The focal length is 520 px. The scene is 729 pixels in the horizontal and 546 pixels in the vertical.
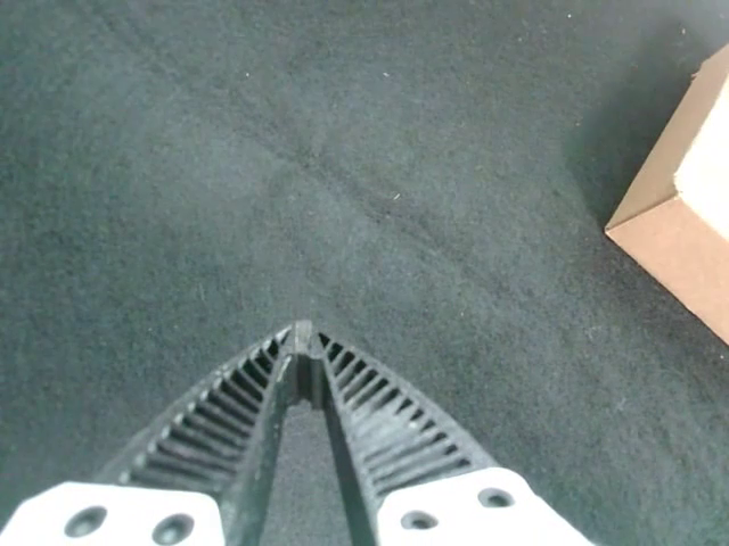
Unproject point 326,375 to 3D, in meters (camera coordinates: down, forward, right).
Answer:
(0.024, 0.109, -0.006)

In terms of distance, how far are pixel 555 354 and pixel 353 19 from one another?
16.2 cm

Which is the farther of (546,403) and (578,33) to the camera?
(578,33)

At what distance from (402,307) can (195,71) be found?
118mm

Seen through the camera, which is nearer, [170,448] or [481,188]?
[170,448]

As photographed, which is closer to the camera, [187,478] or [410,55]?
[187,478]

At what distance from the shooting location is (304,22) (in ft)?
0.71

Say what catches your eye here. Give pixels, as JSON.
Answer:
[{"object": "cardboard box", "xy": [684, 228]}]

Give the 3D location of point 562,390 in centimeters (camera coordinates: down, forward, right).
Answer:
(4.7, 19.4, 7.8)

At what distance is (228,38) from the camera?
0.667 feet

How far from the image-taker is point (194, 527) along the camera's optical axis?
7.0cm

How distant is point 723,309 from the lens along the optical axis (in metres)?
0.22

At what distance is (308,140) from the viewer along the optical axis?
7.71 inches

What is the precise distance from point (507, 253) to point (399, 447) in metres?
0.13

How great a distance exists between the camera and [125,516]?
0.07m

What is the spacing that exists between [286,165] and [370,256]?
0.05 metres

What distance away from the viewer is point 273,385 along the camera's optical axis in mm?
105

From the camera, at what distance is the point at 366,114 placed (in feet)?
0.68
